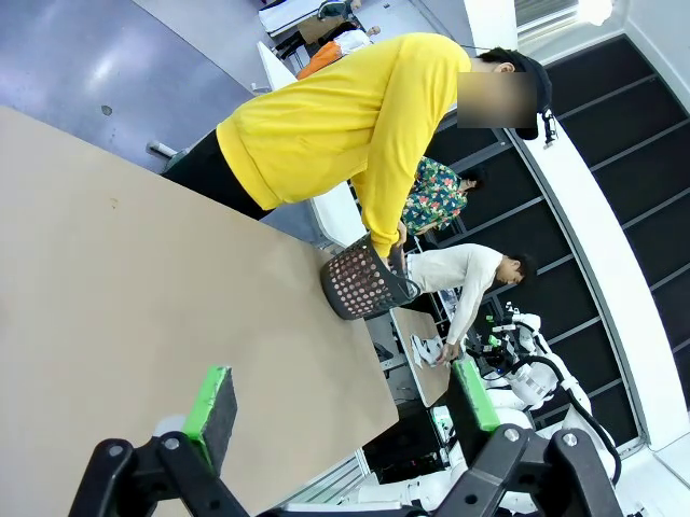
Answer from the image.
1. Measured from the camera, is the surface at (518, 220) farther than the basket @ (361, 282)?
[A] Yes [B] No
[A]
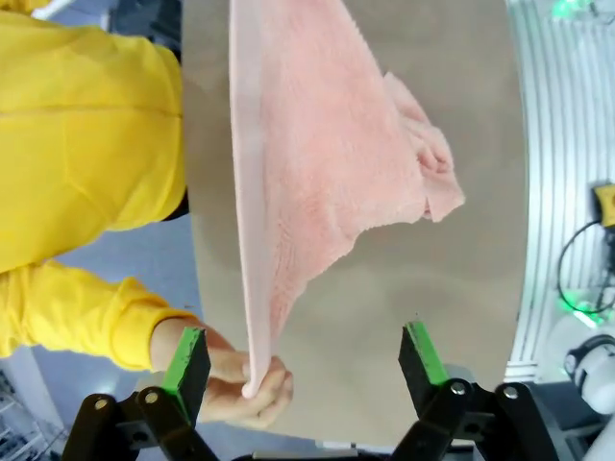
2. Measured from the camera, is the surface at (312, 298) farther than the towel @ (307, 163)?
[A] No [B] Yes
[B]
